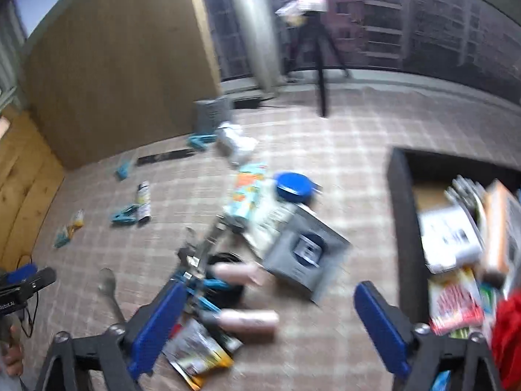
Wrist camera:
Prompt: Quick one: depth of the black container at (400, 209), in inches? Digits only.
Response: 8.4

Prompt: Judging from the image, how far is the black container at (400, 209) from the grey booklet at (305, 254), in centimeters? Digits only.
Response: 11.5

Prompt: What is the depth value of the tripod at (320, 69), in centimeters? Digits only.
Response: 35.7

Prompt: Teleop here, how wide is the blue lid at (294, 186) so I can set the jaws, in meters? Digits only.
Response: 0.043

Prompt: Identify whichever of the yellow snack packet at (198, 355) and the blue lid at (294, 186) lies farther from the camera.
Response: blue lid

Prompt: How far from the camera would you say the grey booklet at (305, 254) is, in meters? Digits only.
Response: 0.216

